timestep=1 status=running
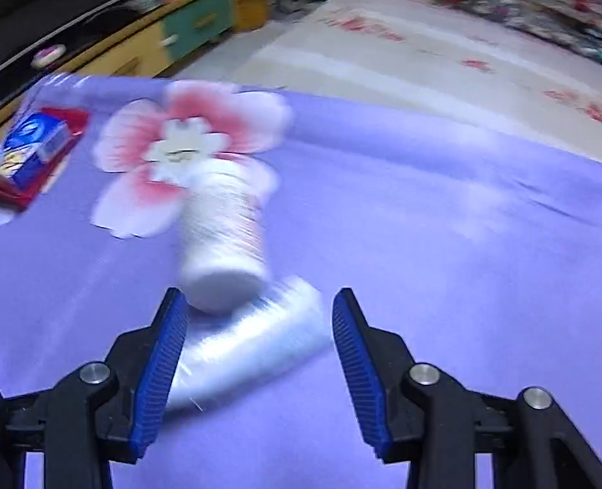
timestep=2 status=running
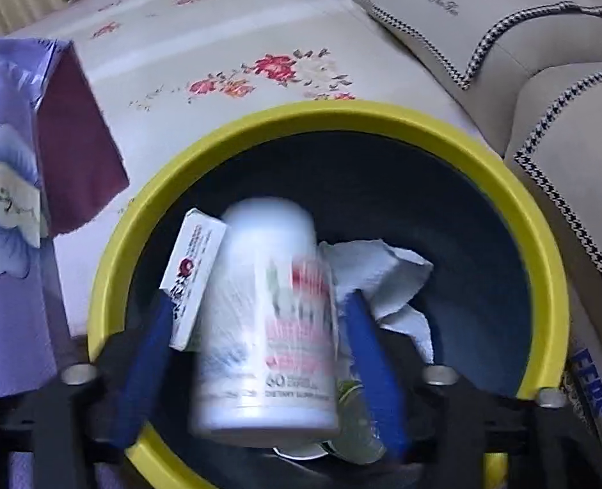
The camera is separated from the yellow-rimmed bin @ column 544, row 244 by 169 mm.
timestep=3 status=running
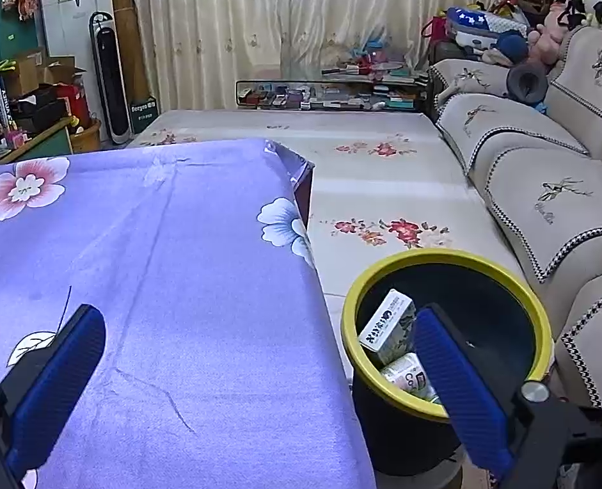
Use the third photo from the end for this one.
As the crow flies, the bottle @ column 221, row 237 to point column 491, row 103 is 1385 mm.
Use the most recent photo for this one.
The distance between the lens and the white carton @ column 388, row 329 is 416 mm.
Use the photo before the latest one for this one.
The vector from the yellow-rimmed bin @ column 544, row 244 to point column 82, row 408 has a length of 196 mm.
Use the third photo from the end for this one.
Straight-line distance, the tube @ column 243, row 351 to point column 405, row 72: 1432 mm.
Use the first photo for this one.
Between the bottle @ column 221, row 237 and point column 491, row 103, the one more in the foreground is the bottle @ column 221, row 237.
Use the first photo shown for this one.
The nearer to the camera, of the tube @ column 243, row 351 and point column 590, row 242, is the tube @ column 243, row 351.
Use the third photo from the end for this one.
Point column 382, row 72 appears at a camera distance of 1356 mm.
